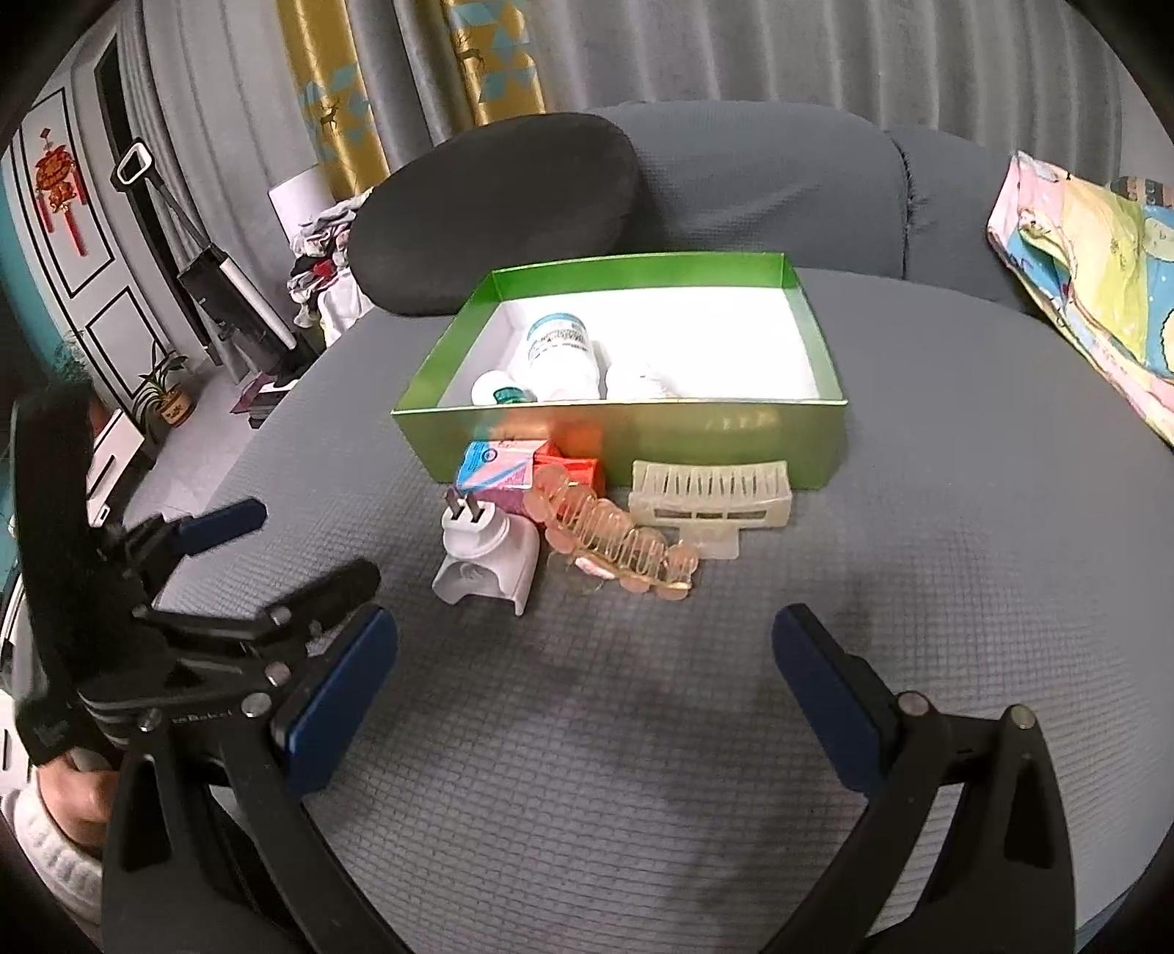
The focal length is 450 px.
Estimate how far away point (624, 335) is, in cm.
39.4
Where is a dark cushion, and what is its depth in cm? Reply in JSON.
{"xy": [499, 212], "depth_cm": 41.9}
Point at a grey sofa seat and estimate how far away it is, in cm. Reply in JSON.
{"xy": [587, 734], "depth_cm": 18.7}
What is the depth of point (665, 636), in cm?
21.4
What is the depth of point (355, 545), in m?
0.29
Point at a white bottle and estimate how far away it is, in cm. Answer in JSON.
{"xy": [559, 357], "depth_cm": 30.7}
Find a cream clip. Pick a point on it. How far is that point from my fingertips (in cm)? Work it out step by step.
Where the fingertips would meet: pixel (593, 604), depth ≈ 12.9 cm
Cream clip: pixel (711, 494), depth ≈ 22.1 cm
Ahead = object depth − fingertip depth = 22.1 − 12.9 = 9.2 cm
Right of the fingertips ≈ 6.0 cm
Down from the fingertips ≈ -2.9 cm
Straight-line distance = √(ahead² + right² + down²) = √(9.2² + 6.0² + (-2.9)²) = 11.4 cm
